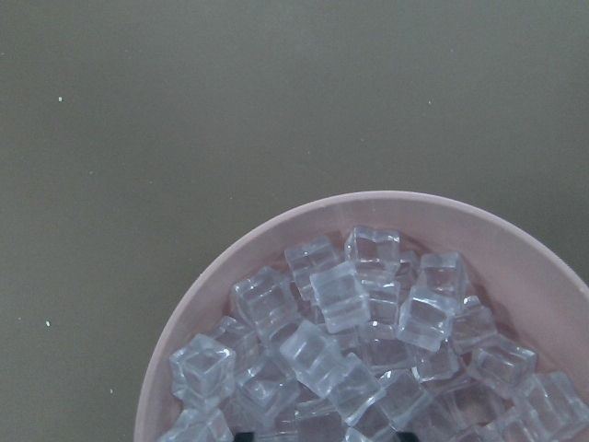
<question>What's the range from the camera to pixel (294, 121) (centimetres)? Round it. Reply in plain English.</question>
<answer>The distance from the camera to pixel (294, 121) comes out to 29cm.</answer>
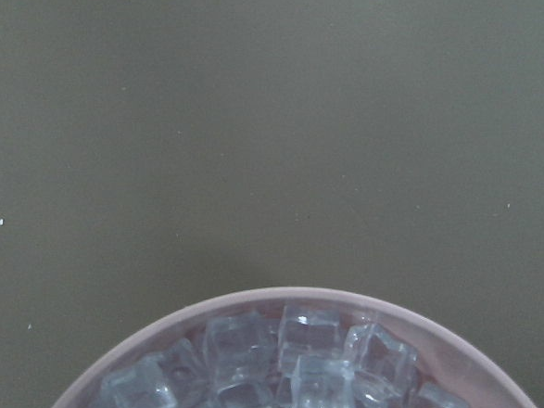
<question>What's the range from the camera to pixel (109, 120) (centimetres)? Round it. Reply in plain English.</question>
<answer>The distance from the camera to pixel (109, 120) comes out to 25cm.</answer>
